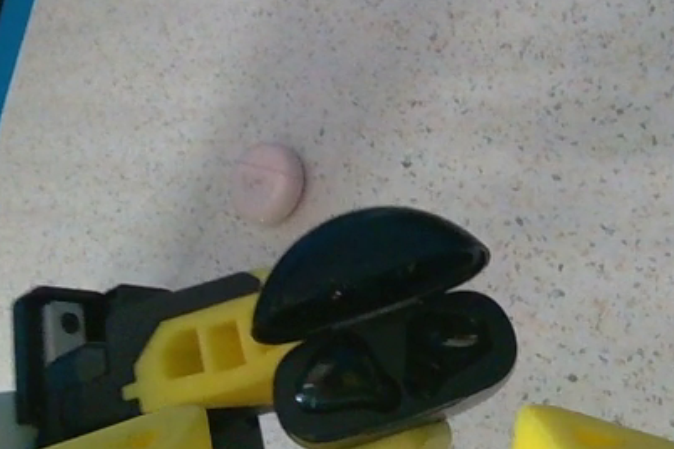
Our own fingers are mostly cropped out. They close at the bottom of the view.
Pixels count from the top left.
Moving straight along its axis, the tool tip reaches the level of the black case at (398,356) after 3.2 centimeters.
